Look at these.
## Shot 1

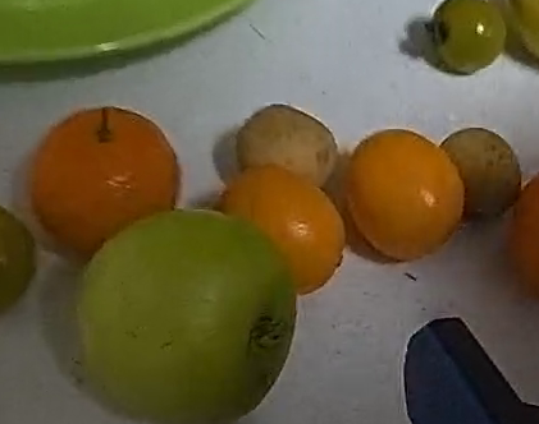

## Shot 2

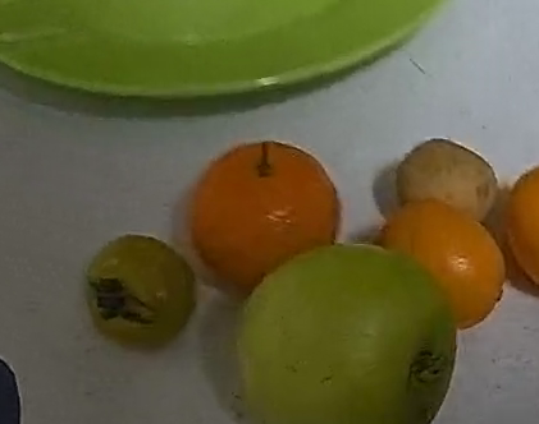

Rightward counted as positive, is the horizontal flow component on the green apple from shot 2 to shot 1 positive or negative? Negative
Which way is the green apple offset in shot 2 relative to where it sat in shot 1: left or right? Right
